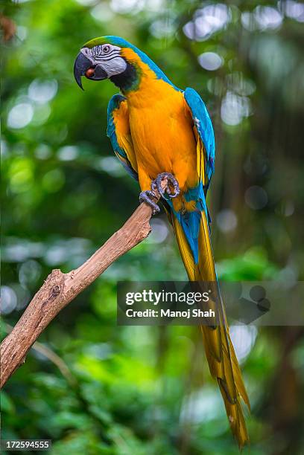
### Give the true size of the blue and yellow macaw along its longest axis. No need to be exact. Reply in plain English.
Best guess, 0.8 metres.

### Depth of the blue and yellow macaw from the viewer? No need to be exact. Reply in plain English.
1.5 metres, roughly.

